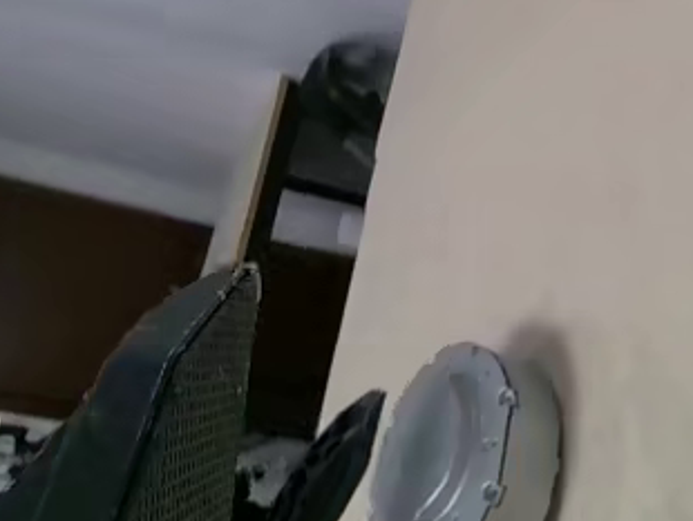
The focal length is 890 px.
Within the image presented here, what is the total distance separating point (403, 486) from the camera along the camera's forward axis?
35.9 cm

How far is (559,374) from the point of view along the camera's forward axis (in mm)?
342

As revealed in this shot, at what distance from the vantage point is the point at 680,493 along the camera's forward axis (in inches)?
10.18

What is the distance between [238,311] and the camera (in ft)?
0.331

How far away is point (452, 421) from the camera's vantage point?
0.344 metres

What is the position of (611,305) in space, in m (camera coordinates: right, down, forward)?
(0.097, 0.016, 0.319)

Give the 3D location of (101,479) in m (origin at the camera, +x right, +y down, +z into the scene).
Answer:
(-0.018, 0.016, 0.071)

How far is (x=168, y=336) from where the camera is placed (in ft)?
0.282

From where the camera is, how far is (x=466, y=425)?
1.102 feet

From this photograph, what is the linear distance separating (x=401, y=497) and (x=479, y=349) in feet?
0.212

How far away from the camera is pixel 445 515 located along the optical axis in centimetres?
33.3

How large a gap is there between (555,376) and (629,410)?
54mm

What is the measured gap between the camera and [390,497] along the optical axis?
0.363 meters

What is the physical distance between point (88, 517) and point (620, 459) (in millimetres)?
253

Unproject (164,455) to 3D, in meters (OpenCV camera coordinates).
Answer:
(-0.015, 0.016, 0.077)

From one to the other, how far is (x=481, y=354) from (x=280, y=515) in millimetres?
95
